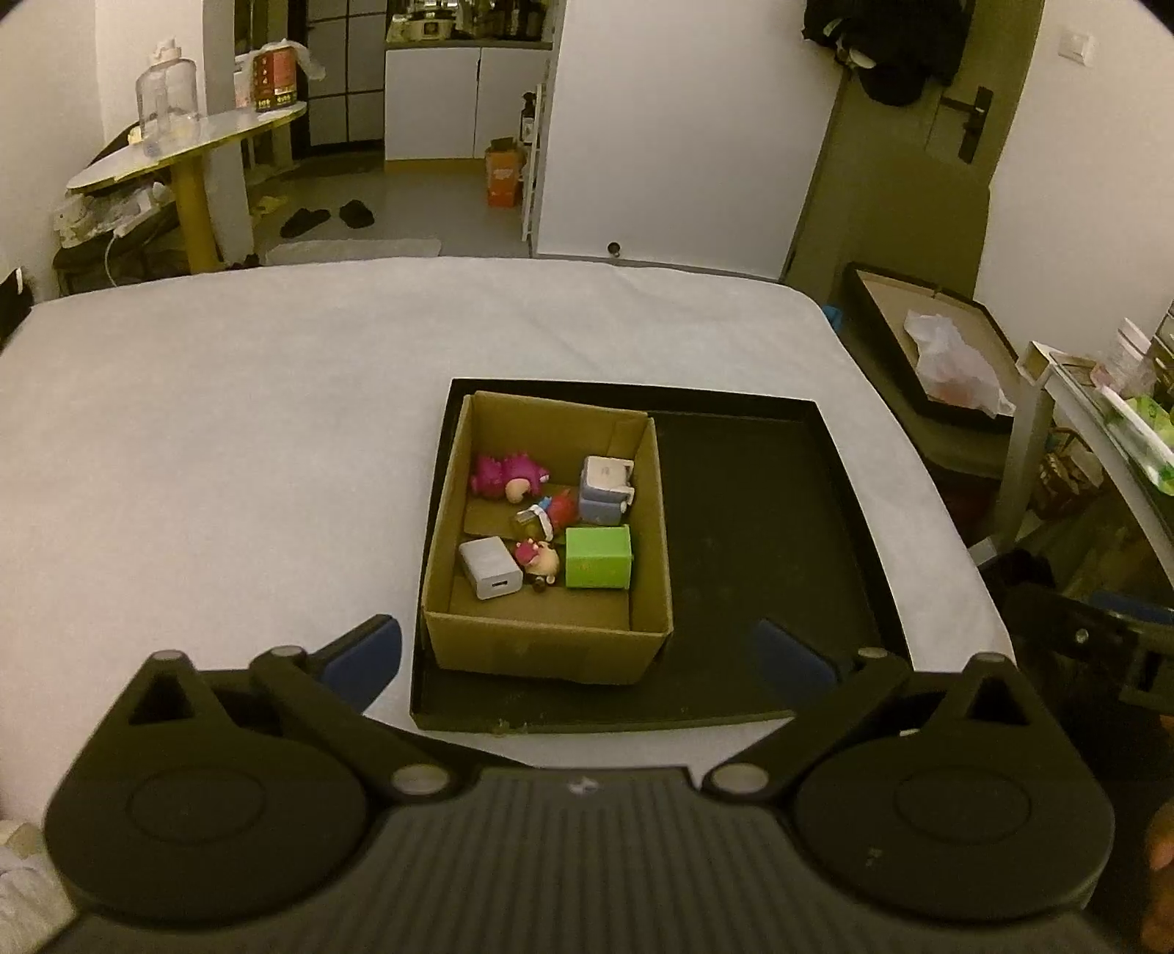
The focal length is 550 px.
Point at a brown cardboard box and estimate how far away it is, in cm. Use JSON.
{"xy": [547, 646], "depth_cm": 31.8}
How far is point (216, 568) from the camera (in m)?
0.390
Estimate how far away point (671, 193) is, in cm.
154.9
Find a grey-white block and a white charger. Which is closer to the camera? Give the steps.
Grey-white block: at (605, 489), depth ≈ 43.3 cm
White charger: at (489, 567), depth ≈ 39.3 cm
Depths: 39.3 < 43.3
Answer: white charger
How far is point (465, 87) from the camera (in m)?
2.048
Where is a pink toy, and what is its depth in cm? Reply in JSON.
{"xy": [511, 470], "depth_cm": 44.6}
